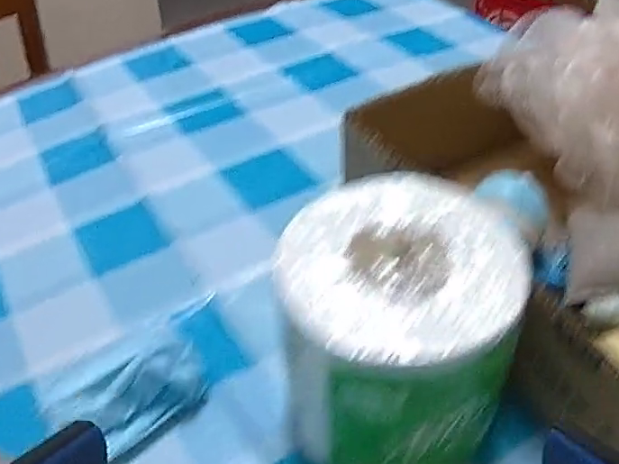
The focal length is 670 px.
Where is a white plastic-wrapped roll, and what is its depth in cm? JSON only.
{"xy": [405, 284], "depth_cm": 24.1}
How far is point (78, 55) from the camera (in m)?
2.00
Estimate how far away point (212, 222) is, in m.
0.42
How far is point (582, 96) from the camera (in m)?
0.34
